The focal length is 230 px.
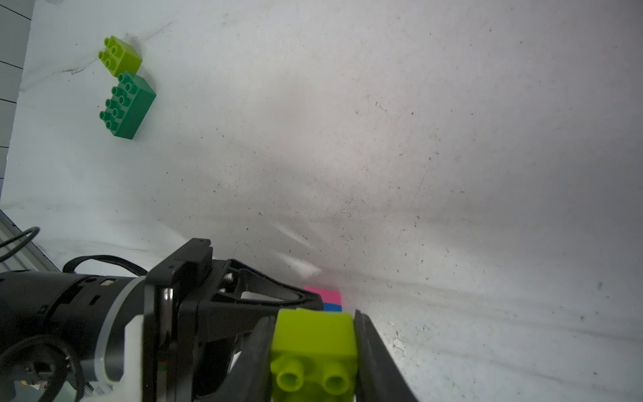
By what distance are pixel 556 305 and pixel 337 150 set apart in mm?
178

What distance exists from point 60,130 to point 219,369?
0.410 metres

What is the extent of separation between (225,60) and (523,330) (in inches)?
12.73

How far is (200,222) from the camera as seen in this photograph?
0.242 meters

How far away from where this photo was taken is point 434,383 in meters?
0.171

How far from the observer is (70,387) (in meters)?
0.121

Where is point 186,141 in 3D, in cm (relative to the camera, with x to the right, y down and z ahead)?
(-13.8, -6.1, 24.7)

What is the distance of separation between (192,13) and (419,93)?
247mm

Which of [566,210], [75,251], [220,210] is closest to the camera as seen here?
[566,210]

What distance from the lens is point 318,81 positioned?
19.5 centimetres

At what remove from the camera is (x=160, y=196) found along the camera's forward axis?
262 millimetres

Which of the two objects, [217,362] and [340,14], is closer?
[217,362]

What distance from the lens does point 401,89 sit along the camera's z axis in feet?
0.567

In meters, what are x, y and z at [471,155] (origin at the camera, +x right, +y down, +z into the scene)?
(0.112, -0.030, 0.159)

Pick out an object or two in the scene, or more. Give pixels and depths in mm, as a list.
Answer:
- dark-green brick [131, 104]: 250 mm
- lime-green brick [120, 55]: 253 mm

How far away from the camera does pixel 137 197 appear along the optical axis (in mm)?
276

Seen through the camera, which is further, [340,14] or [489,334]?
[340,14]

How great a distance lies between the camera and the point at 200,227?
0.243 m
